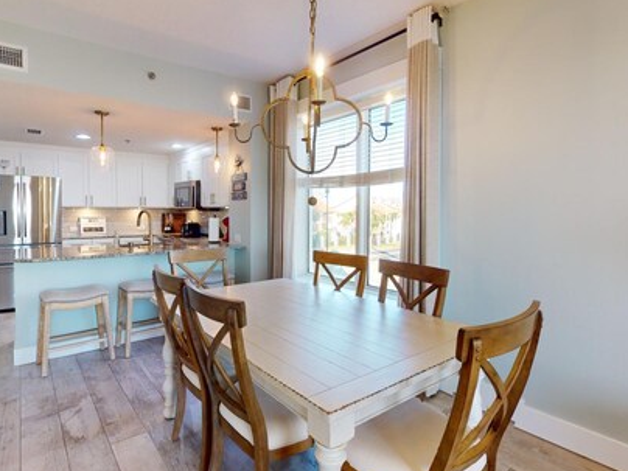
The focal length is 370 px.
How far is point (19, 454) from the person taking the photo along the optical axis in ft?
6.20

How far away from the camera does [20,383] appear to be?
105 inches

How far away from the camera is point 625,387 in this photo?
2.03 meters

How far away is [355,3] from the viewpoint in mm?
2504

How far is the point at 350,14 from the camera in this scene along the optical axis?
2.64 m

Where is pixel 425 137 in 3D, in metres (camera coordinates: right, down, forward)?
(0.75, -0.68, 2.60)

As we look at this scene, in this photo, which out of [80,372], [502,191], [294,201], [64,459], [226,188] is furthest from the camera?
[226,188]

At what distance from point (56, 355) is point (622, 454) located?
395 centimetres

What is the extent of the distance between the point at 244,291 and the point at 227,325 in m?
1.18

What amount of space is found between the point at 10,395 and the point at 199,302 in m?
2.20

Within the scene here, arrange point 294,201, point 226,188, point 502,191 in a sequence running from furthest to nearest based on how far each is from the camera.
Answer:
point 226,188 > point 294,201 > point 502,191

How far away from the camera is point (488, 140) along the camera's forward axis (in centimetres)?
246

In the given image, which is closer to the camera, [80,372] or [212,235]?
[80,372]

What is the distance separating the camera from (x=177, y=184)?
230 inches

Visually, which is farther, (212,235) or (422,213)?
(212,235)

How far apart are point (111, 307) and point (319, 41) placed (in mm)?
3125

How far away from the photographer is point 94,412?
2316 mm

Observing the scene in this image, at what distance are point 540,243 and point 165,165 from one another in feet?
18.8

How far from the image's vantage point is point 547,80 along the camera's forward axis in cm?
220

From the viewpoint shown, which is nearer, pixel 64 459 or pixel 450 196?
pixel 64 459

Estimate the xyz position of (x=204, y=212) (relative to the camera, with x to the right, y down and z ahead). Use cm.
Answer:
(-185, -40, 606)

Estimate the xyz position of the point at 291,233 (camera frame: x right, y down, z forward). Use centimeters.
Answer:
(-25, -2, 378)

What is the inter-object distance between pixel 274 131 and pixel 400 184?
1479 mm
